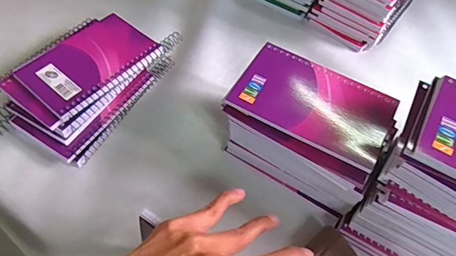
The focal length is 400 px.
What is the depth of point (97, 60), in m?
0.415
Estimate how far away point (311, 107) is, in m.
0.338
